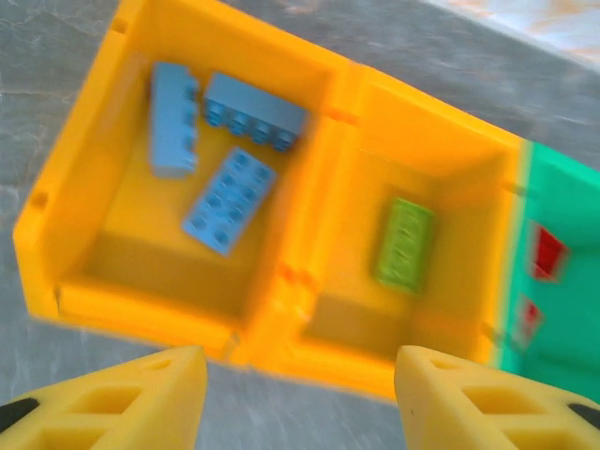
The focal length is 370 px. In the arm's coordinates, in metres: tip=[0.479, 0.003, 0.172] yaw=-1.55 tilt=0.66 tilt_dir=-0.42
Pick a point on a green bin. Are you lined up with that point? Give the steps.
Green bin: at (562, 215)
Going straight down, the gripper lands at: (234, 315)
Offset right in the picture: about 0.249 m
Offset up in the picture: about 0.066 m
Picture right, in the arm's axes = (cos(yaw), sin(yaw)) = (cos(-1.55), sin(-1.55)) = (0.021, -1.000)
Picture up, in the arm's axes = (-sin(yaw), cos(yaw)) = (1.000, 0.021)
Move = offset right * picture right + offset up * picture up = 0.249 * (0.021, -1.000) + 0.066 * (1.000, 0.021) = (0.071, -0.248) m
Goal = tip + move = (0.479, 0.003) + (0.071, -0.248) = (0.550, -0.245) m
Distance to move = sqrt(0.071^2 + (-0.248)^2) = 0.258 m
Lined up (within 0.02 m)? 0.258 >= 0.02, so no
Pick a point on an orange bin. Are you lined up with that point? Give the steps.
Orange bin: at (80, 197)
Going straight down, the gripper lands at: (234, 315)
Offset right in the picture: about -0.080 m
Offset up in the picture: about 0.063 m
Picture right, in the arm's axes = (cos(yaw), sin(yaw)) = (cos(-1.55), sin(-1.55)) = (0.021, -1.000)
Picture up, in the arm's axes = (-sin(yaw), cos(yaw)) = (1.000, 0.021)
Move = offset right * picture right + offset up * picture up = -0.080 * (0.021, -1.000) + 0.063 * (1.000, 0.021) = (0.061, 0.081) m
Goal = tip + move = (0.479, 0.003) + (0.061, 0.081) = (0.540, 0.084) m
Distance to move = sqrt(0.061^2 + 0.081^2) = 0.101 m
Lined up (within 0.02 m)? 0.101 >= 0.02, so no
